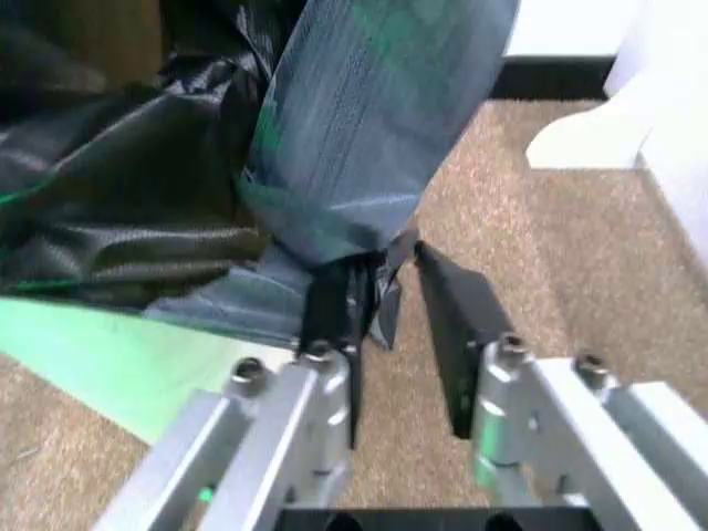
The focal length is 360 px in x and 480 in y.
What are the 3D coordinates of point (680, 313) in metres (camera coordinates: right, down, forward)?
(0.353, 0.035, 0.375)

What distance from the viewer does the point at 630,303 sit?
381 millimetres

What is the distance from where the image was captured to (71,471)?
30.7 cm

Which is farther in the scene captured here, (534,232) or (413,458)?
(534,232)

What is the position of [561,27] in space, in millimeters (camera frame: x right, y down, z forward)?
(287, -245, 478)

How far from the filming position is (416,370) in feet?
1.15

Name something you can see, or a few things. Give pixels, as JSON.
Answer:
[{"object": "garbage bag", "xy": [366, 134]}]

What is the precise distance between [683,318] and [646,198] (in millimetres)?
133

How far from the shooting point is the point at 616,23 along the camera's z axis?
0.47 metres

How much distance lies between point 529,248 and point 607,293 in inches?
3.42

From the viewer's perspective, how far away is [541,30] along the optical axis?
480 mm

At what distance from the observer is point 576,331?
36.7 cm

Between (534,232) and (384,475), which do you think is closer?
(384,475)

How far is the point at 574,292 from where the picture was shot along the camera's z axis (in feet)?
1.27

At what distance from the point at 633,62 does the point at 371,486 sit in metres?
0.53

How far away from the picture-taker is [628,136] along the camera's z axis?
446 mm

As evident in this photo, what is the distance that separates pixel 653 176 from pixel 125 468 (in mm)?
629

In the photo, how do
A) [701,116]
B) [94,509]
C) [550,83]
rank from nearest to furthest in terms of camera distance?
[94,509] → [701,116] → [550,83]
